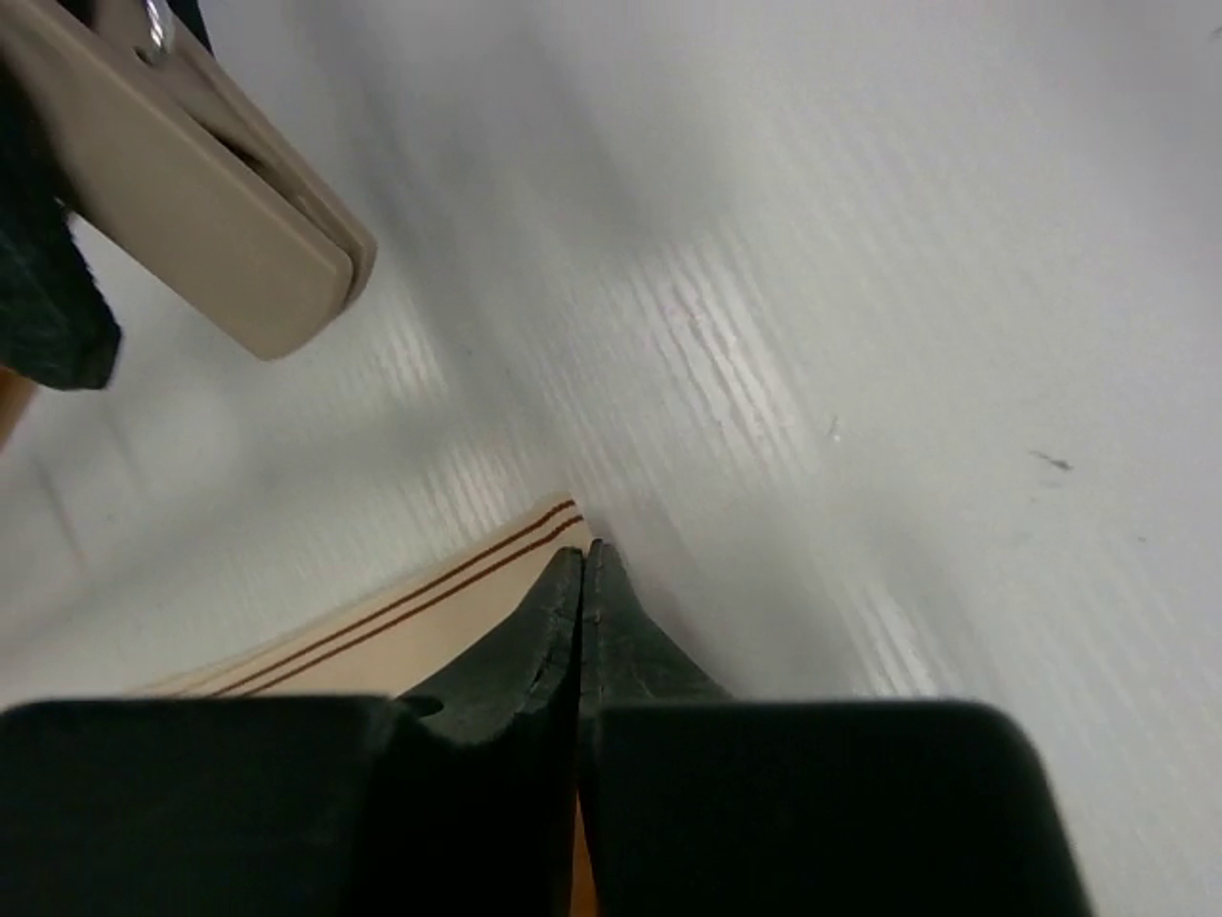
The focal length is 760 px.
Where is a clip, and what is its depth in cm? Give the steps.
Location: (210, 191)
Edge pixels: (94, 224), (242, 94)
Size in pixels = √((242 − 94)² + (224 − 94)²) = 197 px
True size ≈ 2.4 cm
Depth = focal length × true size ÷ size in pixels = 760 × 2.4 ÷ 197 = 9.3 cm
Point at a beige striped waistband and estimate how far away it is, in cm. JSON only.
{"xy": [382, 623], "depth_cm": 19.4}
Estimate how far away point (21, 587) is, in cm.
22.0
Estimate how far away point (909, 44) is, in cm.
17.3
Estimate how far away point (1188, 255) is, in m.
0.16
